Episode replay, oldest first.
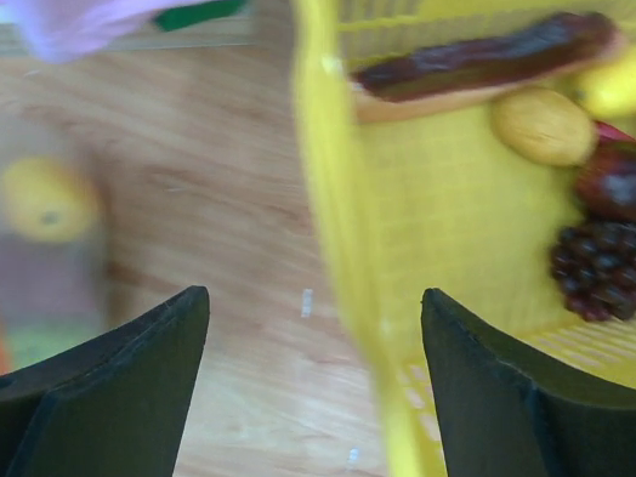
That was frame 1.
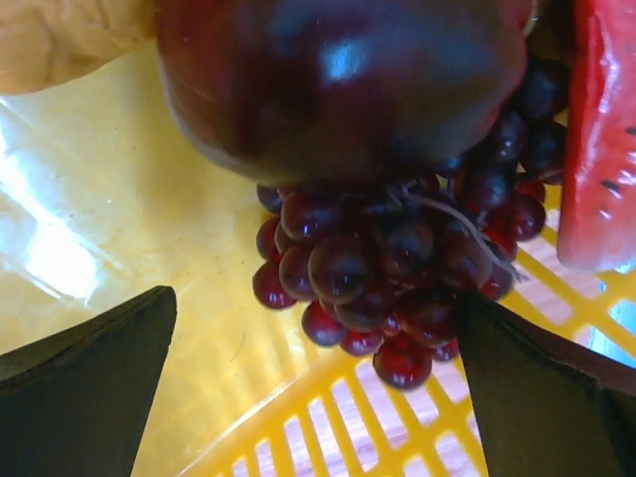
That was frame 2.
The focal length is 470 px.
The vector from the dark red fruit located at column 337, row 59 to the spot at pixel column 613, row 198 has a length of 4 inches.
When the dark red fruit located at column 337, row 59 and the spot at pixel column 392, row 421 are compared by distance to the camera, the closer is the dark red fruit located at column 337, row 59.
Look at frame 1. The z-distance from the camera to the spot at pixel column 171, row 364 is 5 inches.
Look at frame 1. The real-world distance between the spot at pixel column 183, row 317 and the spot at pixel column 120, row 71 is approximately 15 inches.
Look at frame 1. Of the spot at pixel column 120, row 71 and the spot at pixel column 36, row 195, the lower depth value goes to the spot at pixel column 36, row 195.
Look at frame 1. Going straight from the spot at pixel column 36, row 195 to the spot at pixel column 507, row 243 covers 15 inches.
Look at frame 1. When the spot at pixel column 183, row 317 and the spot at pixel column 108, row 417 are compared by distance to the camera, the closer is the spot at pixel column 108, row 417.
